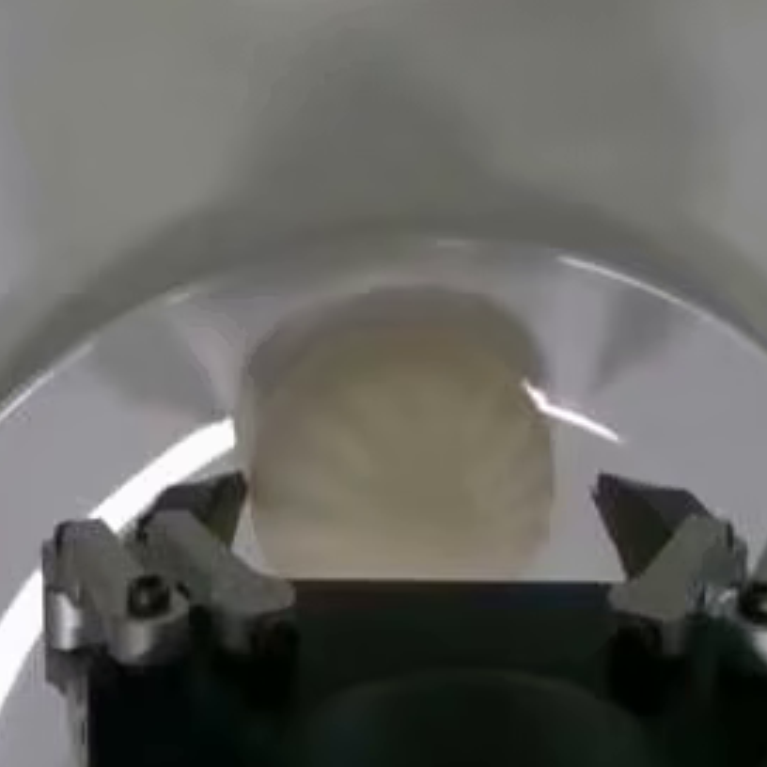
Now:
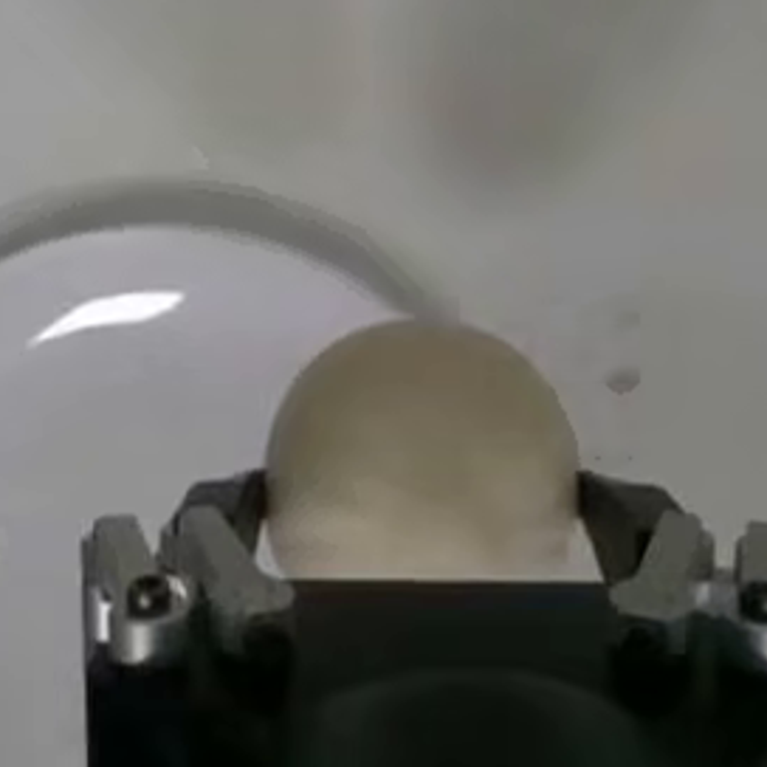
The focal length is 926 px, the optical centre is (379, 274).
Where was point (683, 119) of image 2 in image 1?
out of view
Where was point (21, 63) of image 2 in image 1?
[2, 26]
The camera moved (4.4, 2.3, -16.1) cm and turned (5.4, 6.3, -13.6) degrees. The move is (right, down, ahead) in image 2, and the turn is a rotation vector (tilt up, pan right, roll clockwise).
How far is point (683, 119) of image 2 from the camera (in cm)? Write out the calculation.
Match in image 1: out of view, so can't triangulate
Estimated depth ≈ 47.8 cm
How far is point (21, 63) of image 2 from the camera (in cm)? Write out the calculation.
Match in image 1: (2, 26)
Lens distortion: small
Corrected for the turn = (2, 26) rotated by (-5.4, -6.3, 13.6) degrees = (-48, 12)
Parallax in x = -48 - 21 = -69 px
Pixels from centre = -48 - 379 = -427 px
Depth = (focal length * move right - pixels from centre * move ahead) / parallax = (926 * 4.4 - (-427) * (-16.1)) / (-69) = (4074.4 - 6874.7) / (-69) = -2800.3 / (-69) = 40.6 cm
